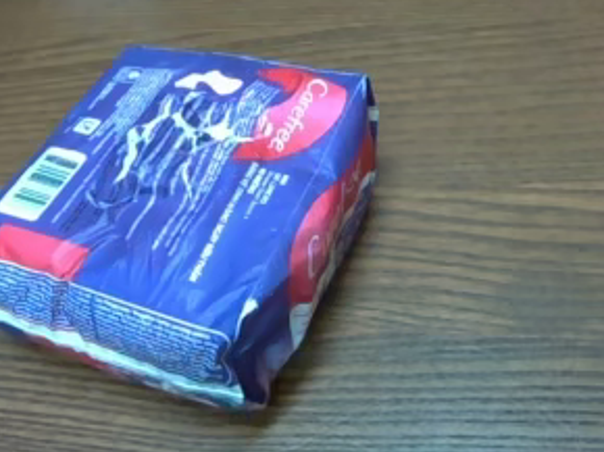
The real width of the purple pack @ <153, 250> is roughly 11.9 cm.
